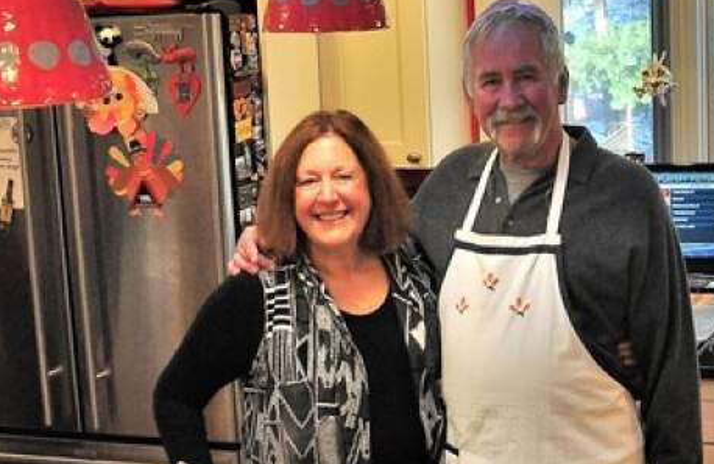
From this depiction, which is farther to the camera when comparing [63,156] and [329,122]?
[63,156]

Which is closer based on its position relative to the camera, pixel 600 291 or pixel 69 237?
pixel 600 291

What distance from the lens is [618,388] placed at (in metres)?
2.52

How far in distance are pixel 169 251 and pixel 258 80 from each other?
501 millimetres

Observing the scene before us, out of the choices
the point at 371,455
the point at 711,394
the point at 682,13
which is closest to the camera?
the point at 371,455

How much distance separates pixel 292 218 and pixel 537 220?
42 cm

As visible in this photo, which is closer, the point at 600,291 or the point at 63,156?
the point at 600,291

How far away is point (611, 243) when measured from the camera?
249 cm

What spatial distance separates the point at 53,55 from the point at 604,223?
1054 mm

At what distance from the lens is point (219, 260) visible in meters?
3.91

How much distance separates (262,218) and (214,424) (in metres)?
1.62

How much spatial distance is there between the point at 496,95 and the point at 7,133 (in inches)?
76.7

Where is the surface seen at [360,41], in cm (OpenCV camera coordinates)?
(1, -52, 414)

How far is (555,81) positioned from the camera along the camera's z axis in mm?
2518

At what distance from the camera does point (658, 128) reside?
4.80 m

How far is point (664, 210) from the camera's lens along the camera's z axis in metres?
2.51

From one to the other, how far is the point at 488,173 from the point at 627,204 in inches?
10.0

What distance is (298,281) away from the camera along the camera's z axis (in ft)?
8.03

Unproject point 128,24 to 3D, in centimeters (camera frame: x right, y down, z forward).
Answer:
(-57, -52, 389)

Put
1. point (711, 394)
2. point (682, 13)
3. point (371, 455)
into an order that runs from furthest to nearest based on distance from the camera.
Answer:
point (682, 13) → point (711, 394) → point (371, 455)

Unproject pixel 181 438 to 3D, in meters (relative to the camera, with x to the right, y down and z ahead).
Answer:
(-0.29, 0.34, 2.46)

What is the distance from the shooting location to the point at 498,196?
259cm

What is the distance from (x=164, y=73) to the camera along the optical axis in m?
3.89
